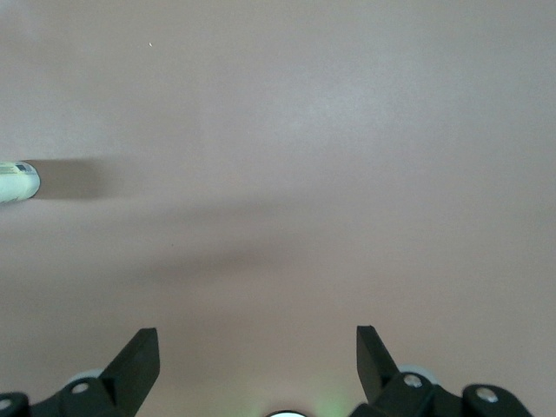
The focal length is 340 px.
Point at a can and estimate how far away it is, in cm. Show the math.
Position in the image: (17, 182)
Edge pixels: (20, 162), (20, 200)
Size in the image = 200 - 162 = 38 px
True size ≈ 6.9 cm
Depth = focal length · true size / size in the image = 340 · 6.9 / 38 = 61.7 cm
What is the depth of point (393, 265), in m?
0.648
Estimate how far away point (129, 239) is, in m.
0.647
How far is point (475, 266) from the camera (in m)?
0.645
